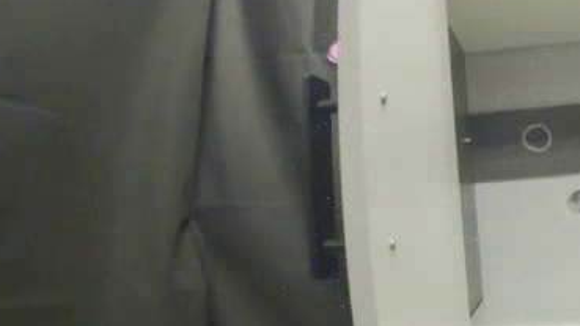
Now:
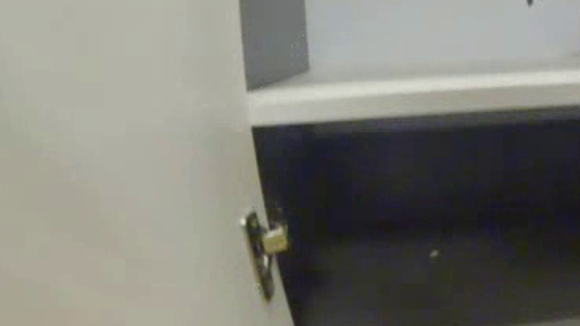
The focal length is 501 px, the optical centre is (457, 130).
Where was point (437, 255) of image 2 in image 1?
out of view
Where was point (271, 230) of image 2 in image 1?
out of view
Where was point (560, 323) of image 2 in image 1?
out of view
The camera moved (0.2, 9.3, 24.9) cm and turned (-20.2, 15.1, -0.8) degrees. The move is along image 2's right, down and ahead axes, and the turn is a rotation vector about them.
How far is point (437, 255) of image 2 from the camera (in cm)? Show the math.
In image 1: out of view, so can't triangulate
Depth ~ 46.7 cm
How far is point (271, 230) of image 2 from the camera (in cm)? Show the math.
In image 1: out of view, so can't triangulate
Depth ~ 30.4 cm
